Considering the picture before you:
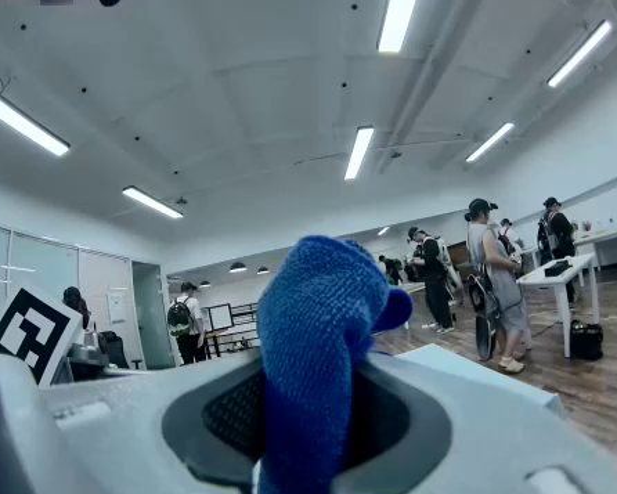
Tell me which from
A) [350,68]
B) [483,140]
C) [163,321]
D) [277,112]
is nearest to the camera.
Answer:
[350,68]

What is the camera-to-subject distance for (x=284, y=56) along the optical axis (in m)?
1.838

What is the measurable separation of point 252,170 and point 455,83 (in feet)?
12.427

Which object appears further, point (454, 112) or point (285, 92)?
point (454, 112)

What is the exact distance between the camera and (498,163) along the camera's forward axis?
4044mm

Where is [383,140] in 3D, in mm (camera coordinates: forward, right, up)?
(3549, 1424, 2018)

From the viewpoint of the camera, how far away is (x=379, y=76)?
2203 mm

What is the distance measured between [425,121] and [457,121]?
0.697 m

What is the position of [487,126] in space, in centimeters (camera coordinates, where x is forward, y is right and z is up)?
(300.1, 355.7, 238.8)

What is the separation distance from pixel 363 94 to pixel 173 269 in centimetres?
489.7

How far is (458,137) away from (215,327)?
238.43 inches

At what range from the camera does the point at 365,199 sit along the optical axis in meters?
4.461

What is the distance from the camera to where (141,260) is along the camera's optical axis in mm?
3470

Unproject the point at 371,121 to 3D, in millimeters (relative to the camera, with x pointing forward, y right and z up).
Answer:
(3024, 1029, 2069)

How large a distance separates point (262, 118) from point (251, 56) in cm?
98.1

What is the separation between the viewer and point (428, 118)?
2.951 metres

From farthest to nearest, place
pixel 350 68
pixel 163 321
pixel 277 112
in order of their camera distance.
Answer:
pixel 163 321
pixel 277 112
pixel 350 68

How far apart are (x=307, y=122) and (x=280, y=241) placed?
234.6 cm

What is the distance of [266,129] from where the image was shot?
9.645 feet

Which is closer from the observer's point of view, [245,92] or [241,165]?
[245,92]

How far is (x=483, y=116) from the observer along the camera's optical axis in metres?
2.782

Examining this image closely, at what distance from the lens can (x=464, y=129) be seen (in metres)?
3.187

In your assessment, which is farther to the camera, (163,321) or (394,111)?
(163,321)
